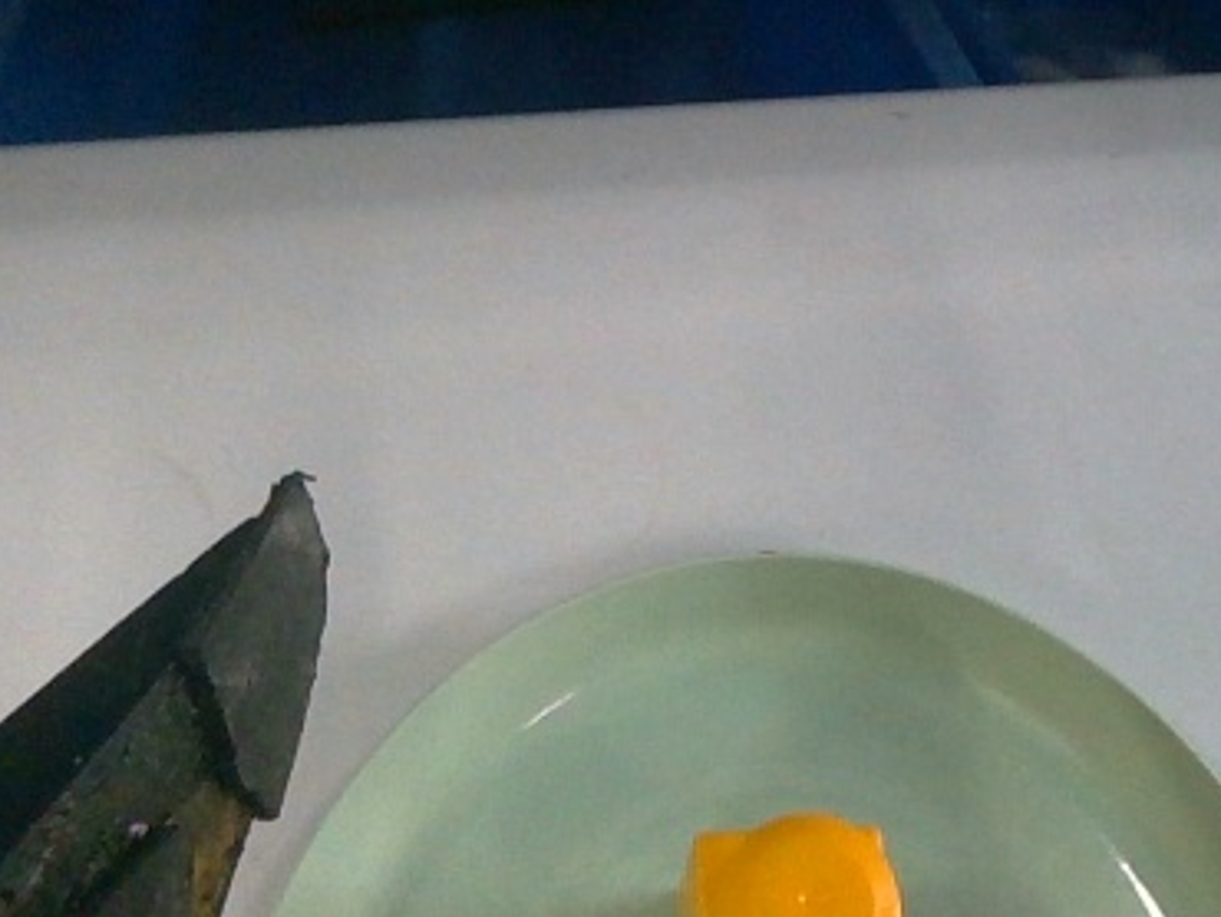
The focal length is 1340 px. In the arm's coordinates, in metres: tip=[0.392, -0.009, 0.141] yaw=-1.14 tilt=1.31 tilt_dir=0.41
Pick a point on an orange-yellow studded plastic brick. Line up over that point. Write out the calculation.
Orange-yellow studded plastic brick: at (790, 898)
Going straight down, the gripper lands: below the image
Offset right in the image ≈ 0.006 m
Offset up in the image ≈ 0.015 m
Image right, in the arm's axes = (cos(yaw), sin(yaw)) = (cos(-1.14), sin(-1.14)) = (0.418, -0.909)
Image up, in the arm's axes = (-sin(yaw), cos(yaw)) = (0.909, 0.418)
Move = offset right × image right + offset up × image up = 0.006 × (0.418, -0.909) + 0.015 × (0.909, 0.418) = (0.016, 0.001) m
Goal = tip + move = (0.392, -0.009) + (0.016, 0.001) = (0.408, -0.008) m
Length of the move = √(0.016² + 0.001²) = 0.016 m
Lined up already (within 0.02 m)? 0.016 < 0.02, so yes
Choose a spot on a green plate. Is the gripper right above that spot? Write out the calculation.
Green plate: at (490, 879)
Going straight down, the gripper lands: below the image
Offset right in the image ≈ -0.042 m
Offset up in the image ≈ 0.034 m
Image right, in the arm's axes = (cos(yaw), sin(yaw)) = (cos(-1.14), sin(-1.14)) = (0.418, -0.909)
Image up, in the arm's axes = (-sin(yaw), cos(yaw)) = (0.909, 0.418)
Move = offset right × image right + offset up × image up = -0.042 × (0.418, -0.909) + 0.034 × (0.909, 0.418) = (0.013, 0.052) m
Goal = tip + move = (0.392, -0.009) + (0.013, 0.052) = (0.405, 0.043) m
Length of the move = √(0.013² + 0.052²) = 0.054 m
Lined up (within 0.02 m)? 0.054 ≥ 0.02, so no
